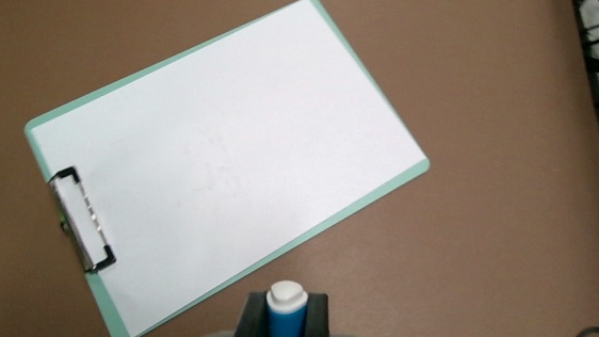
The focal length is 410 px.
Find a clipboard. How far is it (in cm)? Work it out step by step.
Pixel: (197, 167)
Opposite edges: (73, 235), (364, 68)
Size in the image = √((364 − 73)² + (235 − 68)²) = 336 px
Actual size ≈ 30.5 cm
Distance = focal length × actual size ÷ size in the image = 410 × 30.5 ÷ 336 = 37.2 cm
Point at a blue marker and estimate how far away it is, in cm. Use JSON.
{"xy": [287, 297], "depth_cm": 14.6}
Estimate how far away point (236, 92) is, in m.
0.398
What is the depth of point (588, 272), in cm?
36.7
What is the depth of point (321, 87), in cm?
40.5
